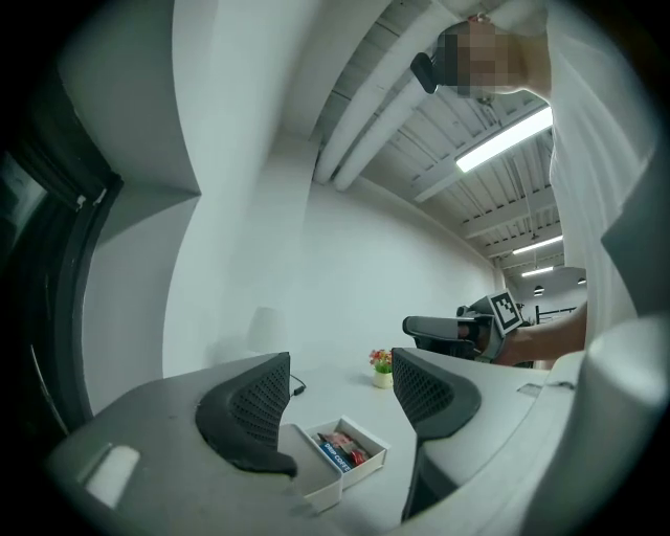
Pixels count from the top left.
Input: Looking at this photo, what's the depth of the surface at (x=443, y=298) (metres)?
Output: roughly 1.891 m
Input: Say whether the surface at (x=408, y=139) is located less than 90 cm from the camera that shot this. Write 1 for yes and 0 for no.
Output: 0
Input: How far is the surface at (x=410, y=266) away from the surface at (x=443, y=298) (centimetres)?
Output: roughly 75.0 cm
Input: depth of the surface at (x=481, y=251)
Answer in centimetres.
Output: roughly 296.0 cm
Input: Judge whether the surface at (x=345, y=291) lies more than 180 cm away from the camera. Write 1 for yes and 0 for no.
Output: 0
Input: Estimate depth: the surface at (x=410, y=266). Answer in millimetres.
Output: roughly 1717 mm
